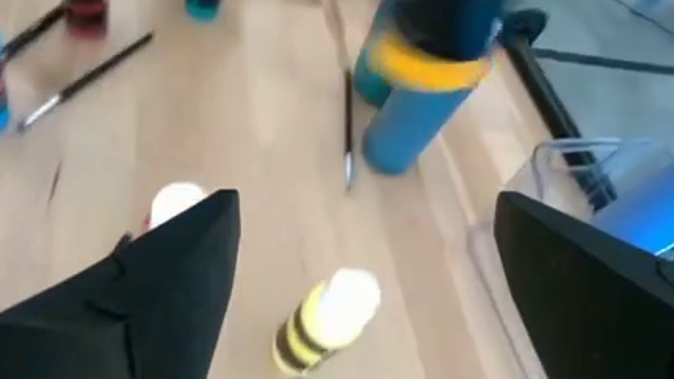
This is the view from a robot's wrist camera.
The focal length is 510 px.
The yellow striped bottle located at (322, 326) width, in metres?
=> 0.033
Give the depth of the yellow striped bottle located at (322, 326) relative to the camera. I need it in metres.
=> 0.261
